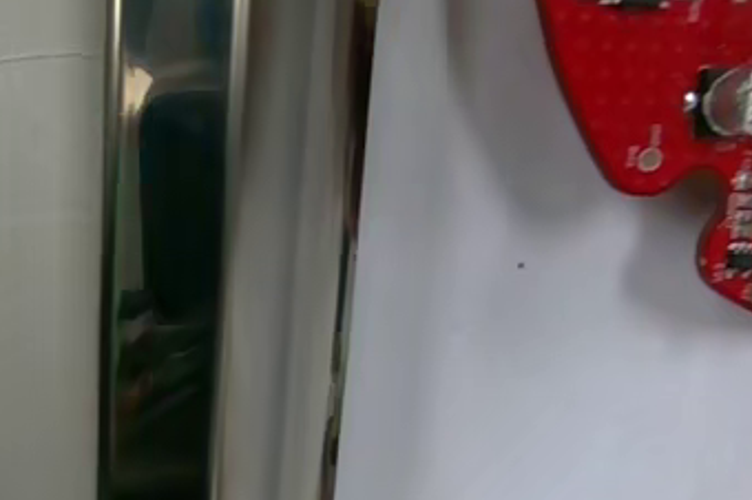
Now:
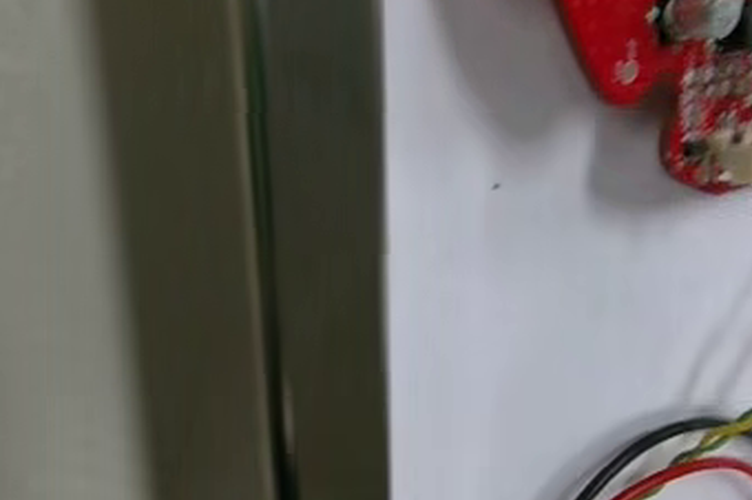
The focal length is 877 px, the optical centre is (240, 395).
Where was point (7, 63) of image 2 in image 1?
out of view
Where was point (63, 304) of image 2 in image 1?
out of view
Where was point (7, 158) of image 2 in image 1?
out of view
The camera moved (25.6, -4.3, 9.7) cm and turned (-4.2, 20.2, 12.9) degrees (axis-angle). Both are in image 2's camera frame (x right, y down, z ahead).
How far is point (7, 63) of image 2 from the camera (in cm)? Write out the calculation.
Match in image 1: out of view, so can't triangulate
Depth by eye ≈ 8.8 cm
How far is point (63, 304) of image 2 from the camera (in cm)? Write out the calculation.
Match in image 1: out of view, so can't triangulate
Depth by eye ≈ 9.8 cm
